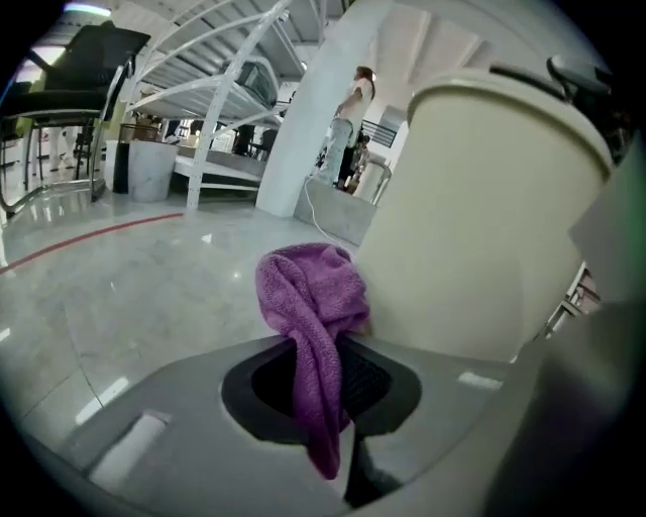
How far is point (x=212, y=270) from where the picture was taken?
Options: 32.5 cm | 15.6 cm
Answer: 32.5 cm
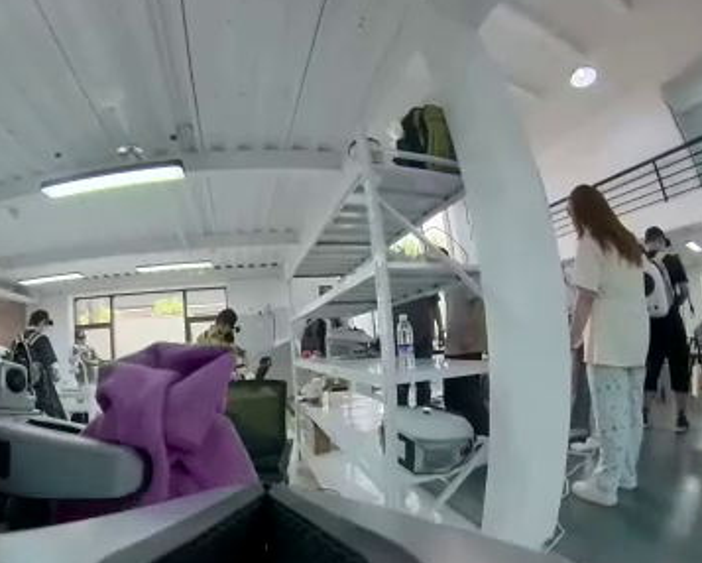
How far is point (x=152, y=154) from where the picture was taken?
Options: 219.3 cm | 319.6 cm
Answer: 219.3 cm
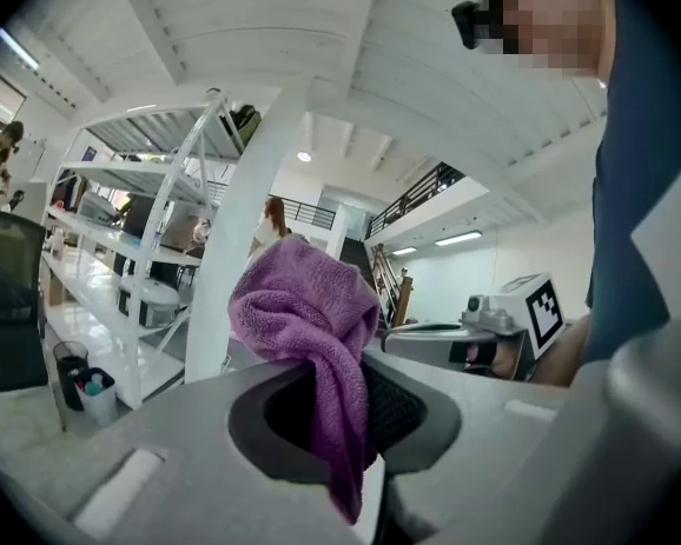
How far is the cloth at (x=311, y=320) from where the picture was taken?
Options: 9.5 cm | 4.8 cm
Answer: 9.5 cm
